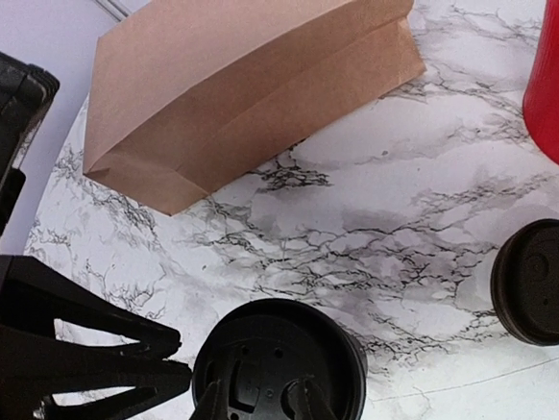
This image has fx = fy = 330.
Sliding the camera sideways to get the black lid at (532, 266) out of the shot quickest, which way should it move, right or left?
left
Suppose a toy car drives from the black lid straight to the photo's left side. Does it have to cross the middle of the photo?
yes
